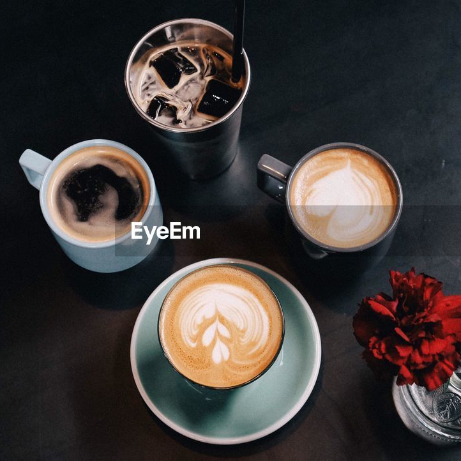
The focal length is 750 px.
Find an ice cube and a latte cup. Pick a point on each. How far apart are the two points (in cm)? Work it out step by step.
Ice cube: pixel (172, 66), depth ≈ 56.4 cm
Latte cup: pixel (334, 198), depth ≈ 55.3 cm
Difference in the image plane ≈ 15.7 cm
Depth difference = 56.4 − 55.3 = 1.1 cm
Distance = √(difference in the image plane² + depth difference²) = √(15.7² + 1.1²) = 15.7 cm
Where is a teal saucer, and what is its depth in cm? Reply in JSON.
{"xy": [234, 403], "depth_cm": 54.8}
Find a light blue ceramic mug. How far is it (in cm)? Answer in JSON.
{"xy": [83, 248], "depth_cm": 52.7}
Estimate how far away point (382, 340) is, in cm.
46.1
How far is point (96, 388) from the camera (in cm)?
56.4
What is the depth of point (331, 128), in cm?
62.4
